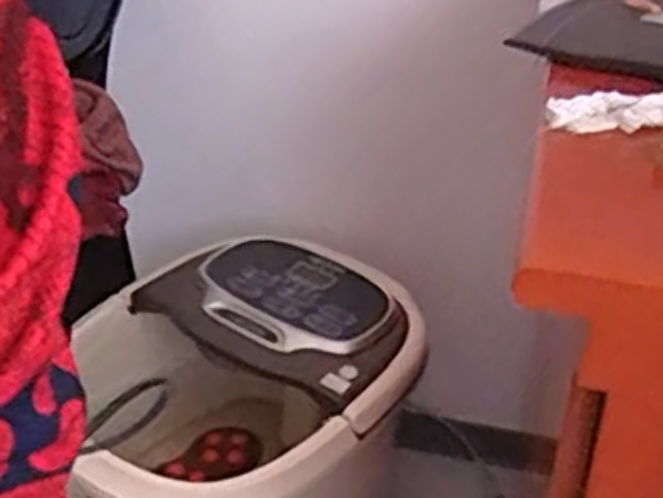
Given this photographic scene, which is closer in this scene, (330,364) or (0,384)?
(0,384)

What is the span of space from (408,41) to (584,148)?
60.8 centimetres

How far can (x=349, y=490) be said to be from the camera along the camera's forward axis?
1111 mm

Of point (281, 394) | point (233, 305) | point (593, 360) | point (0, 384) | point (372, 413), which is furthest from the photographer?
point (281, 394)

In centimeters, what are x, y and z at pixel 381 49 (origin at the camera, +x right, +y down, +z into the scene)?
(6.0, -24.3, 120.0)

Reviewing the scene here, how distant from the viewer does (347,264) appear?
1195 millimetres

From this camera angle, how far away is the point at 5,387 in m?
0.29

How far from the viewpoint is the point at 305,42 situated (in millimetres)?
1230

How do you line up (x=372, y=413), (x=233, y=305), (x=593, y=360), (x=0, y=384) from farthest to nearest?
1. (x=233, y=305)
2. (x=372, y=413)
3. (x=593, y=360)
4. (x=0, y=384)

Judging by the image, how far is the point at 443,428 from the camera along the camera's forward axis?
139.0 cm

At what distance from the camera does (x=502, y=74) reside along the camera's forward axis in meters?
1.15

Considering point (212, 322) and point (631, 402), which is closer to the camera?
point (631, 402)

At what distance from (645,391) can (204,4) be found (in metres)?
0.90

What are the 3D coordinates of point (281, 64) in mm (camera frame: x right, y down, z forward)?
(-63, -233, 1254)

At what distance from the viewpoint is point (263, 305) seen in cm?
112.3

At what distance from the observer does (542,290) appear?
48.2 centimetres

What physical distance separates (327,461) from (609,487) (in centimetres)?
48.2

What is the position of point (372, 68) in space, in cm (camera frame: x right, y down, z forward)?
(5.1, -22.3, 121.6)

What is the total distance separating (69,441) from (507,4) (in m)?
0.89

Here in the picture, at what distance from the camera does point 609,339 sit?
0.49 m

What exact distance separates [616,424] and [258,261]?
70.6cm

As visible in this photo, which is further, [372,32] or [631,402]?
[372,32]

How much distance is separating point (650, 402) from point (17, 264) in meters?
0.34
